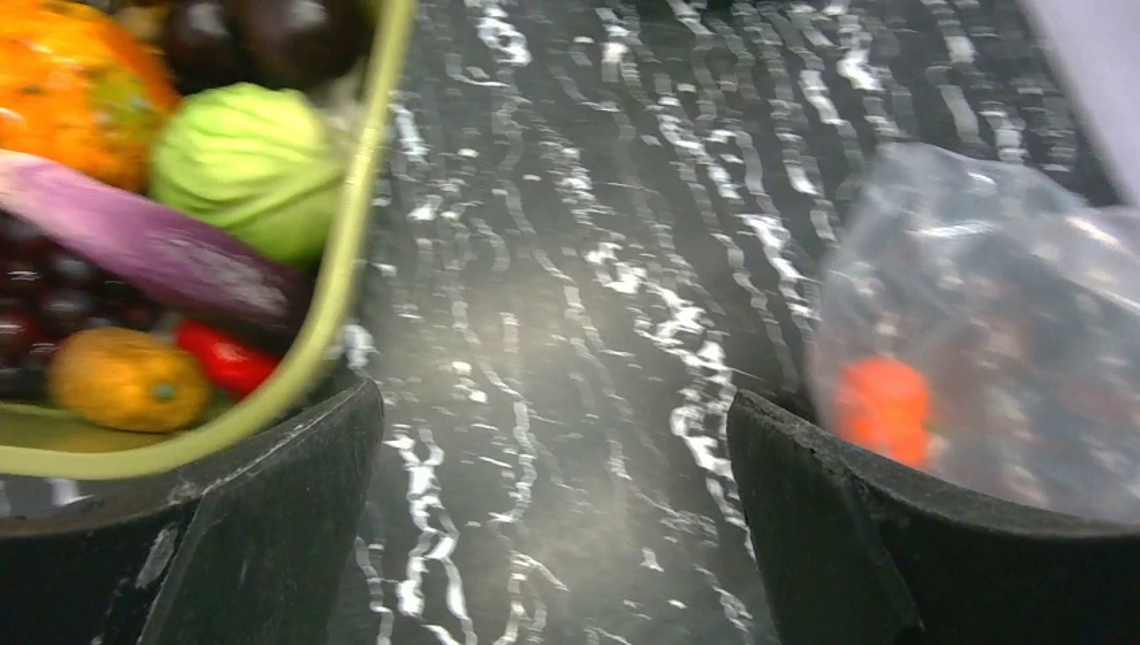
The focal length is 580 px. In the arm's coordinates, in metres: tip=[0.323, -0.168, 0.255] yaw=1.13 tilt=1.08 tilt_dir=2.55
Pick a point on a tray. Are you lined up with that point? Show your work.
Tray: at (352, 230)
Going straight down, the gripper lands at: (462, 421)
Gap right in the image ~ -0.060 m
Gap up in the image ~ 0.068 m
Image right, in the arm's axes = (cos(yaw), sin(yaw)) = (cos(1.13), sin(1.13)) = (0.427, 0.904)
Image up, in the arm's axes = (-sin(yaw), cos(yaw)) = (-0.904, 0.427)
Move = gap right * image right + gap up * image up = -0.060 * (0.427, 0.904) + 0.068 * (-0.904, 0.427) = (-0.087, -0.025) m
Target = tip + move = (0.323, -0.168) + (-0.087, -0.025) = (0.236, -0.193) m
Length of the move = sqrt((-0.087)**2 + (-0.025)**2) = 0.091 m
Lined up (within 0.02 m)? 0.091 >= 0.02, so no
